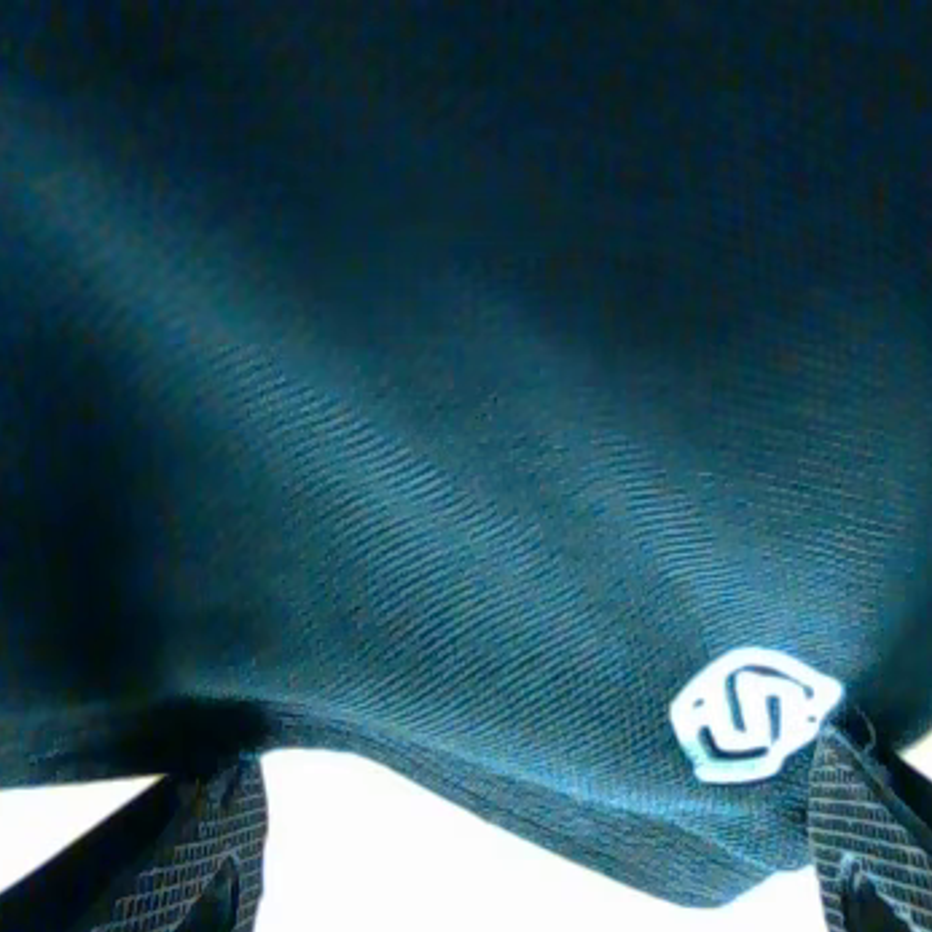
Does the black t-shirt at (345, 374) lie left or right of the jaws? Answer in JSON.
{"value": "left"}
Based on the hand-eye camera, up or down to aim at the black t-shirt? Answer in JSON.
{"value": "up"}
depth of the black t-shirt
[mm] Answer in JSON.
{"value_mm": 61}
